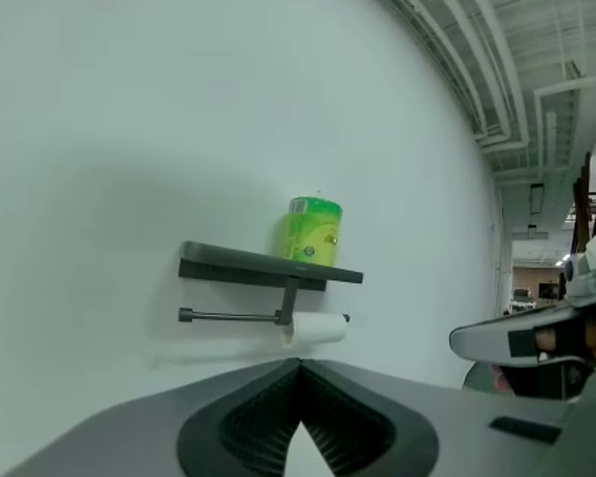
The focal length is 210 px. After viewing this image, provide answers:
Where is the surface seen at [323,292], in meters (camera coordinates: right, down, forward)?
(0.053, 0.112, 0.432)

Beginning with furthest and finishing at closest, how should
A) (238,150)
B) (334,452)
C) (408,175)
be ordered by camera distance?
1. (408,175)
2. (238,150)
3. (334,452)

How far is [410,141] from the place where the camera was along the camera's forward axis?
703mm

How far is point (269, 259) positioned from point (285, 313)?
0.276 feet

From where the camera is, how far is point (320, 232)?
1.054ft

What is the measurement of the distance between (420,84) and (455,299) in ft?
3.578

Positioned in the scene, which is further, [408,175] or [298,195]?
[408,175]

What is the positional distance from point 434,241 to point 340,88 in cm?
63.1

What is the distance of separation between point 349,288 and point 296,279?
0.221m

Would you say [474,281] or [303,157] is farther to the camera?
[474,281]

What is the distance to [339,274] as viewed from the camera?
32.7 centimetres

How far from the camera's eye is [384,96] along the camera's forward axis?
63.7 cm

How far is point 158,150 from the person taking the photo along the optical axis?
27.5 cm

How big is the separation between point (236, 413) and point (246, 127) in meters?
0.398

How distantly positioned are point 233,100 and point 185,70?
0.100 meters

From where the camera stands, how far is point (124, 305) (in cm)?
23.8

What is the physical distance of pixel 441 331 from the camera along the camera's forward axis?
2.577 feet

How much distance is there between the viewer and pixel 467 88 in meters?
1.507

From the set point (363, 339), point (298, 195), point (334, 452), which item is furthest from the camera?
point (363, 339)

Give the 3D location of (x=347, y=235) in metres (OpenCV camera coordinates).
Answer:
(0.113, -0.007, 0.479)

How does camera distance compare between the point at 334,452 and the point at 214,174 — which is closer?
the point at 334,452

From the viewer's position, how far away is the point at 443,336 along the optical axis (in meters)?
0.797

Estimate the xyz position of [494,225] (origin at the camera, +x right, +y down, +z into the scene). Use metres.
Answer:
(2.009, -0.174, 1.756)
